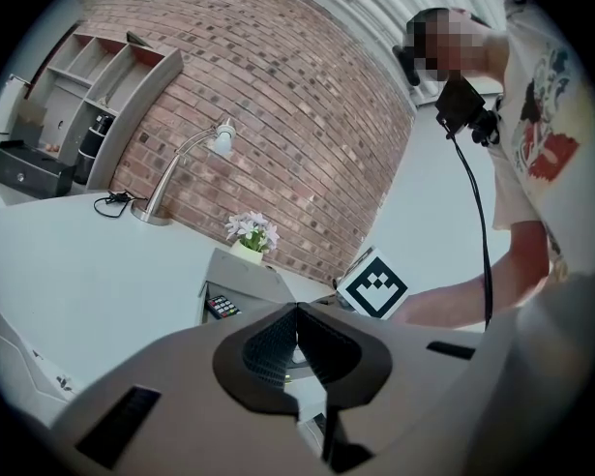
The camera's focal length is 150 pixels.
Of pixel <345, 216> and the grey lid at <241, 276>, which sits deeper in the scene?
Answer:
Pixel <345, 216>
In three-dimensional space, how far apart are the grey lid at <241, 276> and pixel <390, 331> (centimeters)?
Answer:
34.6 centimeters
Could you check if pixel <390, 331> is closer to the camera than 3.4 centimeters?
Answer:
Nope
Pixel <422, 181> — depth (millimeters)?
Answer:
799 millimeters
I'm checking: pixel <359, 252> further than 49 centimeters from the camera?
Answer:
Yep
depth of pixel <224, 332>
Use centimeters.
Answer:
6.5 centimeters
